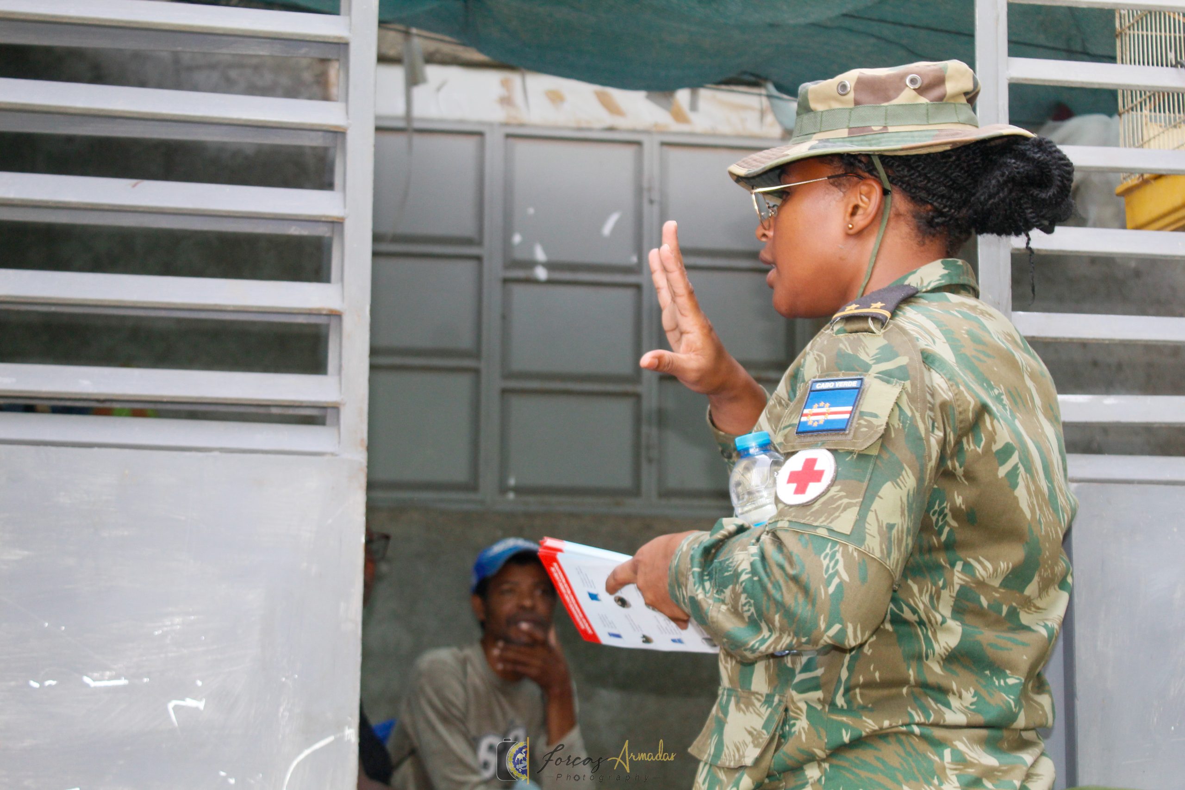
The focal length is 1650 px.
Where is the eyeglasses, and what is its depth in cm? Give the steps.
Location: (773, 202)
Opposite edges: (754, 208), (858, 173)
Span in pixels = √((858 − 754)² + (208 − 173)²) = 110 px
Physical span ≈ 12.8 cm
Depth = focal length × physical span ÷ span in pixels = 1650 × 12.8 ÷ 110 = 192.0 cm
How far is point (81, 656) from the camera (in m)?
1.935
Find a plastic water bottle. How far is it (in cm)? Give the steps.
Location: (755, 479)
Opposite edges: (752, 525), (757, 431)
Span in pixels = √((757 − 752)² + (525 − 431)²) = 94 px
Physical span ≈ 10.3 cm
Depth = focal length × physical span ÷ span in pixels = 1650 × 10.3 ÷ 94 = 180.8 cm
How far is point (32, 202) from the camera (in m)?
2.027
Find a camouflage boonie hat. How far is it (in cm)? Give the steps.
Location: (878, 117)
Opposite edges: (729, 170), (978, 94)
Span in pixels = √((978 − 729)² + (170 − 94)²) = 260 px
Physical span ≈ 28.6 cm
Depth = focal length × physical span ÷ span in pixels = 1650 × 28.6 ÷ 260 = 181.5 cm
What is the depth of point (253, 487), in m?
1.991
